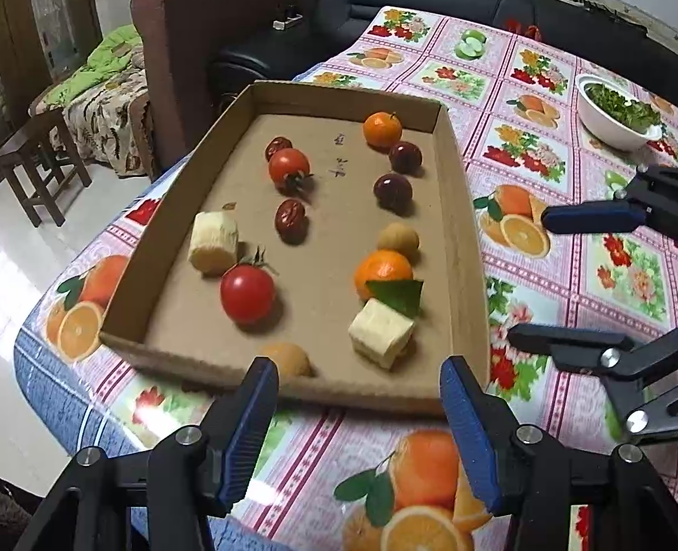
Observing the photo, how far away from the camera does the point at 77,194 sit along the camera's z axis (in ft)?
4.957

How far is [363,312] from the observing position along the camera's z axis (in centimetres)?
18.5

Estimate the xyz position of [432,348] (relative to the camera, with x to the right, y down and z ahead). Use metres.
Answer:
(0.055, 0.043, 0.206)

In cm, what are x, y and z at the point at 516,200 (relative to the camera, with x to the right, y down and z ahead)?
(16.0, -6.7, 29.4)

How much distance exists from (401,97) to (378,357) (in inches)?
10.55

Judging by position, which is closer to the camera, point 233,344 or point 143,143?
point 233,344

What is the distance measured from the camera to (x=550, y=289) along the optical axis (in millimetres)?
236

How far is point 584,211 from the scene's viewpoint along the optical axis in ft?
0.501

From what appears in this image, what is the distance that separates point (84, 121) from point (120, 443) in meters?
1.926

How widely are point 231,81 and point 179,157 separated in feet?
1.328

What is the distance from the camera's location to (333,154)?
314 millimetres

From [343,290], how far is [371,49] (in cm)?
45.3

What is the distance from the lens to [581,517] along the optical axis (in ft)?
0.439

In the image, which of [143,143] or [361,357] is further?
[143,143]

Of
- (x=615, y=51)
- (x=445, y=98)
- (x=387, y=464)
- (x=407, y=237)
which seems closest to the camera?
(x=387, y=464)

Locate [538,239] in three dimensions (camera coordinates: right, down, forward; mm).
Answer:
(164, -29, 266)

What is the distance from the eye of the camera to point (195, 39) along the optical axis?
1052mm

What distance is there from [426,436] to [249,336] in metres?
0.114

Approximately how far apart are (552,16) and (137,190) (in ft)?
6.493

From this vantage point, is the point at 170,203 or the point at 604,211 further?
the point at 170,203

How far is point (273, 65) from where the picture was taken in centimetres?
113.8

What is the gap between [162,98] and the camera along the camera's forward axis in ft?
3.837

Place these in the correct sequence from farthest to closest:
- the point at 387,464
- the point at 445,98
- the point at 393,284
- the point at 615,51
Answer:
the point at 615,51
the point at 445,98
the point at 393,284
the point at 387,464
